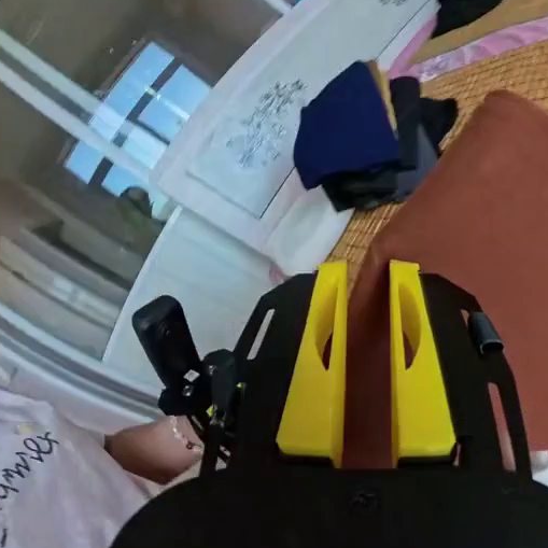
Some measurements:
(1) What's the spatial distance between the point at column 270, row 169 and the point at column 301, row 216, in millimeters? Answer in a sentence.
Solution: The actual distance between the point at column 270, row 169 and the point at column 301, row 216 is close to 396 mm.
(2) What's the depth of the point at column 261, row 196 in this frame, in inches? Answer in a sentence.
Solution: From the lens, the point at column 261, row 196 is about 48.1 in away.
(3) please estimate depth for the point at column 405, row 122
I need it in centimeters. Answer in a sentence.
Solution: The depth of the point at column 405, row 122 is 59.8 cm.
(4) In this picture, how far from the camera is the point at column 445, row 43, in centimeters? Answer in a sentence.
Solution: The depth of the point at column 445, row 43 is 89.8 cm.
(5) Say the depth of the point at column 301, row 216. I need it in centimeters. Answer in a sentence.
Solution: The point at column 301, row 216 lies at roughly 91.5 cm from the camera.
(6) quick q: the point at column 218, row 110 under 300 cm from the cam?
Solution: Yes
